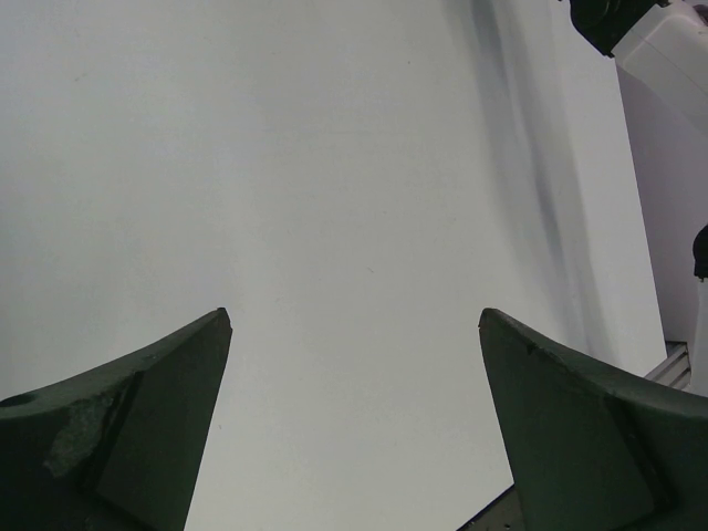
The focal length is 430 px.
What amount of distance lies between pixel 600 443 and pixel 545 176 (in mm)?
531

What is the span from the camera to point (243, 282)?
0.300 metres

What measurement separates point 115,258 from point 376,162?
0.222 meters

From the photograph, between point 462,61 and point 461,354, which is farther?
point 462,61

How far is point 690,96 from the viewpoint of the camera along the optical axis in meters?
0.383

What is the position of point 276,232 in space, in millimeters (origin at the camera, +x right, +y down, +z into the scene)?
(-60, -27, 318)

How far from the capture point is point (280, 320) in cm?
31.4

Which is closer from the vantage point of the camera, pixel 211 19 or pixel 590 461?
pixel 590 461

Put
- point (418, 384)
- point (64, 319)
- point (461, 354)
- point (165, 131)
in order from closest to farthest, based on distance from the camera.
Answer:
1. point (64, 319)
2. point (165, 131)
3. point (418, 384)
4. point (461, 354)

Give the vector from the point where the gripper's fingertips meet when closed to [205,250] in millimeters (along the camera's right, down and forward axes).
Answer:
(-100, -30, 137)

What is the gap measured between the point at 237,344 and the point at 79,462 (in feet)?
0.742

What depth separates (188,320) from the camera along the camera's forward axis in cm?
27.7

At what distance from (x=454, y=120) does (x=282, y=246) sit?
245 millimetres

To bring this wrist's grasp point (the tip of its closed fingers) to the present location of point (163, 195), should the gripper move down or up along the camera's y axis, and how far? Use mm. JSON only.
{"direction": "up", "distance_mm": 65}

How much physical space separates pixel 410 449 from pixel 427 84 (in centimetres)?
34.7

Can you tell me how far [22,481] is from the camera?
0.198 feet

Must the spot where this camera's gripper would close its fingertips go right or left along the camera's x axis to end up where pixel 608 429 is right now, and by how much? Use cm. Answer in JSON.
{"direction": "right", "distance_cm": 4.5}

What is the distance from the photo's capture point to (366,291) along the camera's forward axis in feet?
1.189

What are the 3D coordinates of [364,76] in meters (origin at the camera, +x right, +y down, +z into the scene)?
(0.006, -0.170, 0.382)

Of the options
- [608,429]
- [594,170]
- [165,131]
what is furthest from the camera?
[594,170]

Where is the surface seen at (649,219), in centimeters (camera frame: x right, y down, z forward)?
(52.5, -8.9, 76.9)

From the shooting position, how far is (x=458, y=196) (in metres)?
0.443

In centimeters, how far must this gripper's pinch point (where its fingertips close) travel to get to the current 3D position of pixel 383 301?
22.4

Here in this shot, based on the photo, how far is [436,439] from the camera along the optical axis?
0.396 meters

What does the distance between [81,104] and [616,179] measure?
0.706 metres

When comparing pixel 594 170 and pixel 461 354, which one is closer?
pixel 461 354

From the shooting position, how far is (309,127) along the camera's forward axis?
34.3 cm
